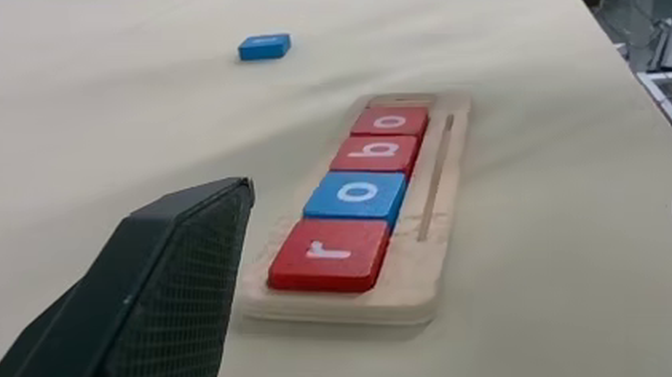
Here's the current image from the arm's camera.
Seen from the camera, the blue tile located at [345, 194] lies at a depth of 218 mm.
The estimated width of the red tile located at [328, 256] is 32 mm.
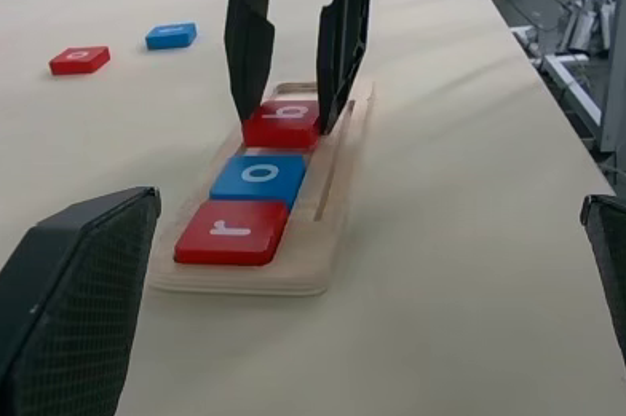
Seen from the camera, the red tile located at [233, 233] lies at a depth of 197 mm.
